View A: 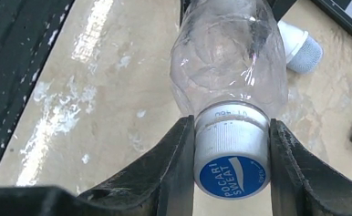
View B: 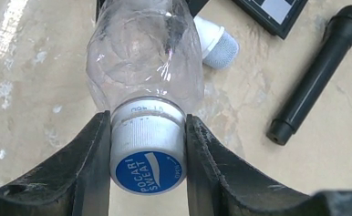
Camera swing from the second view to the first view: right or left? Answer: left
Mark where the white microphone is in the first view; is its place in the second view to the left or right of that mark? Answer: left
